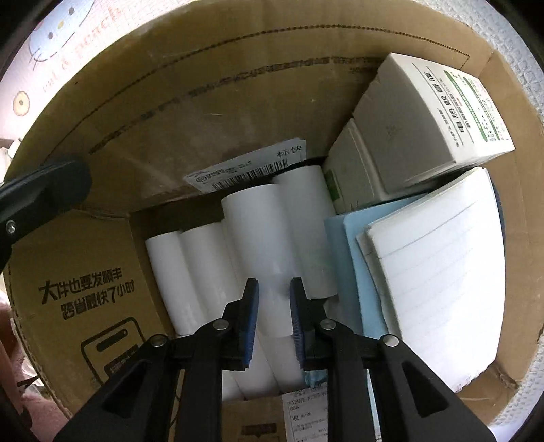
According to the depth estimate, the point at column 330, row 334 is 3 inches from the camera.
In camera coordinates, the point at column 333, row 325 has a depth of 3 inches.
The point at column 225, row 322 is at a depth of 3 inches.
